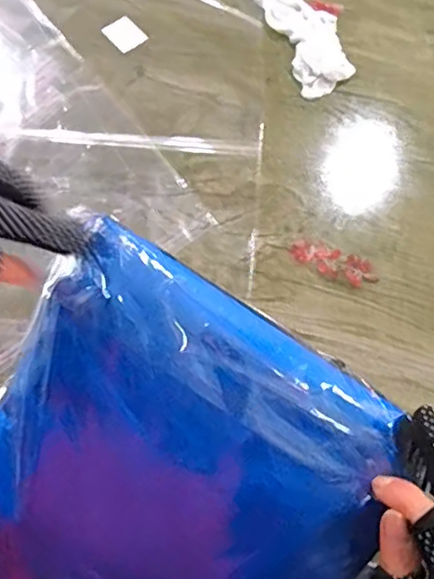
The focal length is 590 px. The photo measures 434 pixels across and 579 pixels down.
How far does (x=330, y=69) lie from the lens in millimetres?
553

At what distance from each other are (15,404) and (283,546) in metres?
0.177

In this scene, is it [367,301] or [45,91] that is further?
[45,91]

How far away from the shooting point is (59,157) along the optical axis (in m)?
0.537

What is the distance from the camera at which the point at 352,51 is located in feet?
1.861

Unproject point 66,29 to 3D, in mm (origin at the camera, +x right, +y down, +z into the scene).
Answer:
(-151, -262, 594)

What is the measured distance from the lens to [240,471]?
330 millimetres

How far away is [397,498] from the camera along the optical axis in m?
0.287

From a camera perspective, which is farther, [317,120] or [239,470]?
[317,120]

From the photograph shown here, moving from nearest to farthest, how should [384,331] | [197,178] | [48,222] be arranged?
[48,222] < [384,331] < [197,178]

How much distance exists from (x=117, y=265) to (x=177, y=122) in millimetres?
266

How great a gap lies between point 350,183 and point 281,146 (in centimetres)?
7.2

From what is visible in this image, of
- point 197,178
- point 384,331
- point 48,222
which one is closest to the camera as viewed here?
point 48,222

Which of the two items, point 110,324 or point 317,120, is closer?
point 110,324

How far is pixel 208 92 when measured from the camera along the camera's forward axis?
0.549 m

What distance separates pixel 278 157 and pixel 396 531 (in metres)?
0.339

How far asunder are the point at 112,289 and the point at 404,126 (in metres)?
0.349

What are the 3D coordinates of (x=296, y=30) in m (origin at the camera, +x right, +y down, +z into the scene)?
(0.079, -0.258, 0.574)

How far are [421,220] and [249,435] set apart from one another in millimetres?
278

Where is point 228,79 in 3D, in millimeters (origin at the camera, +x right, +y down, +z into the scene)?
(11, -202, 558)

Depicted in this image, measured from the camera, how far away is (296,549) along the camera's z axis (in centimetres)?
33.1

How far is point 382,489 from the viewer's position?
298 millimetres

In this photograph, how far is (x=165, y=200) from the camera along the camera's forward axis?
0.519 meters
